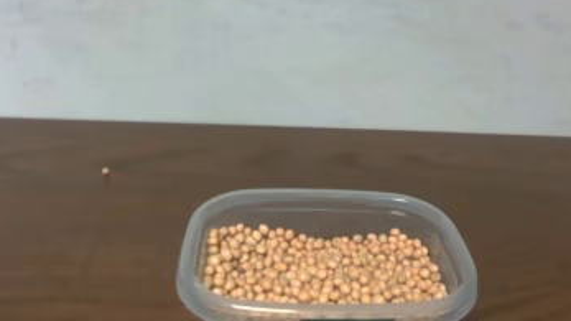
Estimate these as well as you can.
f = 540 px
### I want to know how far the point at 463,132 is from the camera.
62.7 cm

### Do you think the point at 339,247 or the point at 469,224 is closer to the camera?
The point at 339,247

### Is the point at 295,274 more distant from the camera than 40 cm? (yes/no)
No

### closer one? the point at 287,112 / the point at 430,282
The point at 430,282

### Estimate, in the real 3D scene, the distance from the point at 469,224 to the point at 83,242.
31.2 cm

